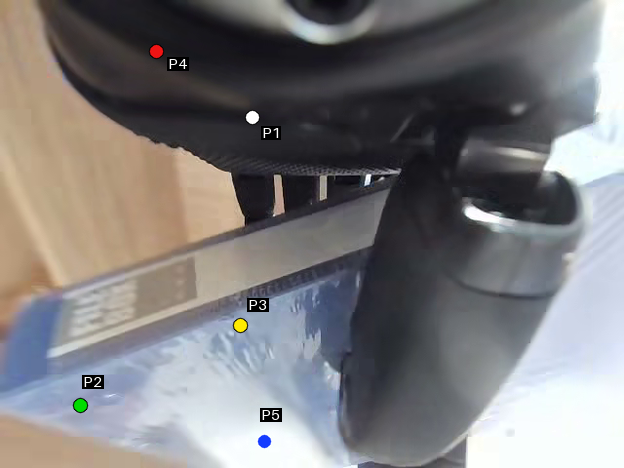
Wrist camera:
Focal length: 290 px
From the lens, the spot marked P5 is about 11 cm away.
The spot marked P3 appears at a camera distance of 8 cm.
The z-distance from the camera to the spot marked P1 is 5 cm.
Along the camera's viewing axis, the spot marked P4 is 4 cm out.
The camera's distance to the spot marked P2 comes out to 8 cm.
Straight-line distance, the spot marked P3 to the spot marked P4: 6 cm.
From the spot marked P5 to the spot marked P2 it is 6 cm.
